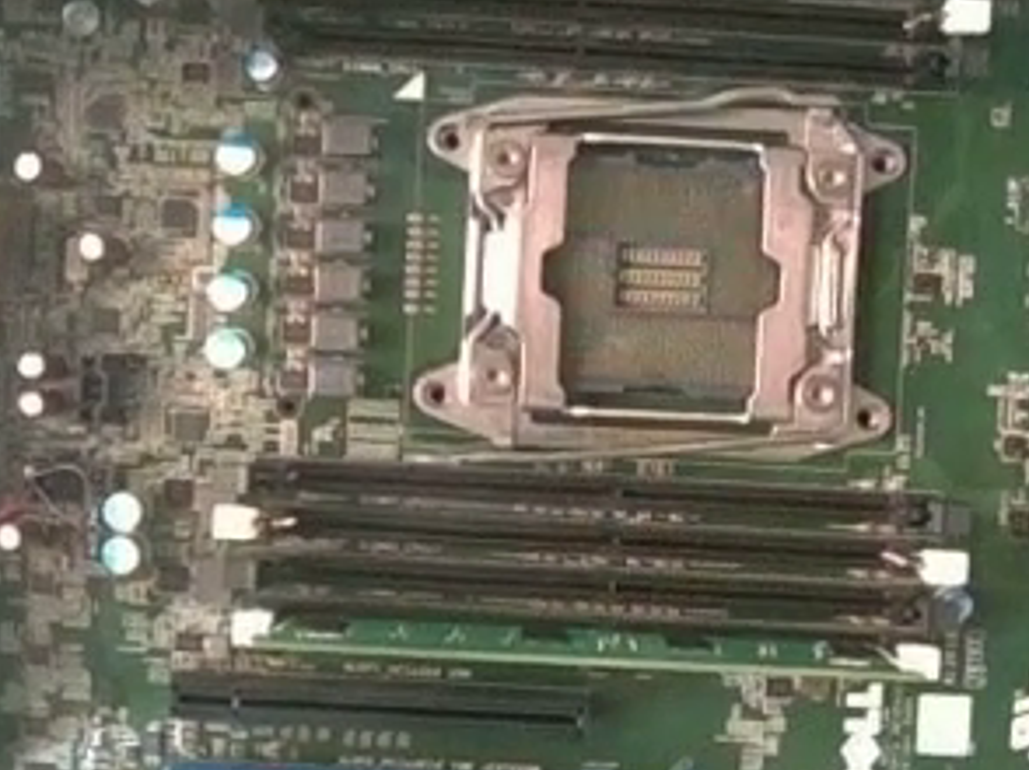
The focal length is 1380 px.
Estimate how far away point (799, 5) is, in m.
0.30
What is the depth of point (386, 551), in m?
0.30
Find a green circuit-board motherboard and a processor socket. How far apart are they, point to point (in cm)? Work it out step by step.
Green circuit-board motherboard: at (579, 292), depth ≈ 30.1 cm
Processor socket: at (656, 246), depth ≈ 30.1 cm
Difference in the image plane ≈ 1.9 cm
Depth difference = 30.1 - 30.1 = 0.0 cm
Straight-line distance = sqrt(difference in the image plane^2 + depth difference^2) = sqrt(1.9^2 + 0.0^2) = 1.9 cm
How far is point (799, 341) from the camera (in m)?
0.30
